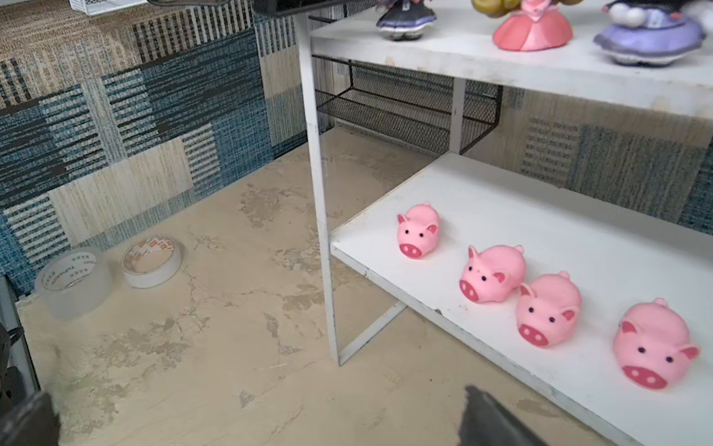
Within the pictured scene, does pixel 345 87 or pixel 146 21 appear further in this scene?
pixel 345 87

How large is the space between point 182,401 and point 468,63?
1.379 feet

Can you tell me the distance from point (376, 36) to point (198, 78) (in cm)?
58.3

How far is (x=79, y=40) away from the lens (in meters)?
0.550

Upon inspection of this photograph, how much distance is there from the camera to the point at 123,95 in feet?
2.072

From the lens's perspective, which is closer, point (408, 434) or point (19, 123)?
point (408, 434)

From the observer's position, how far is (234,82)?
78.9 cm

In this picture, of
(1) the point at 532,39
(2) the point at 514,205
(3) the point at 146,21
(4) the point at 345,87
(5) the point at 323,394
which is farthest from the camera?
(4) the point at 345,87

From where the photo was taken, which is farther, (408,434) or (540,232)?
(408,434)

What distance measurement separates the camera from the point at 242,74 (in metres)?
0.796

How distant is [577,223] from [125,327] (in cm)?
51.7

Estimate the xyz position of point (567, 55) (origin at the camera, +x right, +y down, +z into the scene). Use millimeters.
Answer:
(89, -70, 202)

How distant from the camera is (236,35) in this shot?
75.4 centimetres

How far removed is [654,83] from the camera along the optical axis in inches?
6.91

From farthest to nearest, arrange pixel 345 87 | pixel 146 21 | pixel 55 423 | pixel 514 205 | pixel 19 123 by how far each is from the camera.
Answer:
pixel 345 87 > pixel 146 21 > pixel 19 123 > pixel 514 205 > pixel 55 423

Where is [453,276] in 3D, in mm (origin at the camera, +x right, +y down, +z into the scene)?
(69, 37, 347)

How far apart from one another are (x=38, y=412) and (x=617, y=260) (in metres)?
0.376

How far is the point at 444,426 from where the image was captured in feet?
1.424

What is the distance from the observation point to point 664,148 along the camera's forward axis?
2.068 feet

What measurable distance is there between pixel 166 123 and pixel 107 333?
0.375m

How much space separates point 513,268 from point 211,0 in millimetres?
652

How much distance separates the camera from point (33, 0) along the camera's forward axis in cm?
48.6

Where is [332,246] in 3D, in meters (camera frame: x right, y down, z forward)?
(-0.025, 0.019, 0.381)
